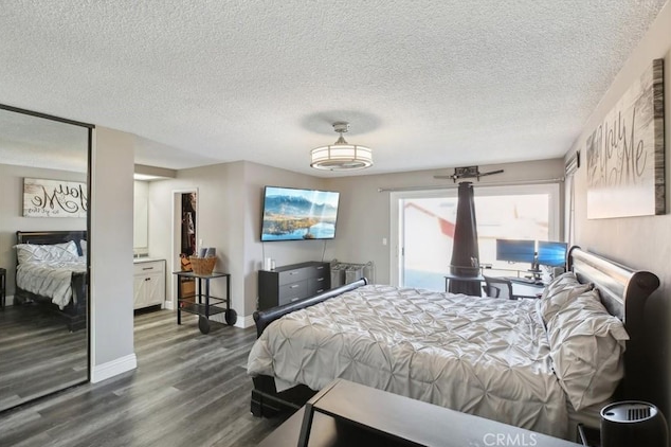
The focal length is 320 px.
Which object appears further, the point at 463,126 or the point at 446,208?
the point at 446,208

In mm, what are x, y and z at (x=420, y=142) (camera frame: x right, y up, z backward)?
(956, 909, -3572)

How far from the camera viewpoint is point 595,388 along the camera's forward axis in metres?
1.46

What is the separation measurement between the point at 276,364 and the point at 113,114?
2.46m

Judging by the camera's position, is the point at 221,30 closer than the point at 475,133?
Yes

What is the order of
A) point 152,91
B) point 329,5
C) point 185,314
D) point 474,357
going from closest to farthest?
1. point 329,5
2. point 474,357
3. point 152,91
4. point 185,314

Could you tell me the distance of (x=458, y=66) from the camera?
1.86 meters

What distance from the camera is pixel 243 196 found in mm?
4621

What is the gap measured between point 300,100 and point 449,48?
1.10m

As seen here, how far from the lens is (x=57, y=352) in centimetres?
286

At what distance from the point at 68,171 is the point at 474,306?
156 inches

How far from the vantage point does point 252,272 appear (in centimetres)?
476

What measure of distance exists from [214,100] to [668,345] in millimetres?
2893

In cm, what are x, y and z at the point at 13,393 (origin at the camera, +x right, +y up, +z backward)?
(-261, -137, -257)

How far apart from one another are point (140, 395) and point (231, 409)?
0.87 m

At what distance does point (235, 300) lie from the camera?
15.4ft

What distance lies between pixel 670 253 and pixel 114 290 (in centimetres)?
401

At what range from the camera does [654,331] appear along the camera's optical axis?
147 cm

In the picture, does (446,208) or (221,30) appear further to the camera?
(446,208)

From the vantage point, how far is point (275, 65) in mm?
1845

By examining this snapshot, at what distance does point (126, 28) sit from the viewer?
1.50m

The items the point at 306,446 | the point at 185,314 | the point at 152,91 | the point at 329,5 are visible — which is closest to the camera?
the point at 306,446

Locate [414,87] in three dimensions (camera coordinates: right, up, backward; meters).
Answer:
(0.53, 0.92, -2.15)
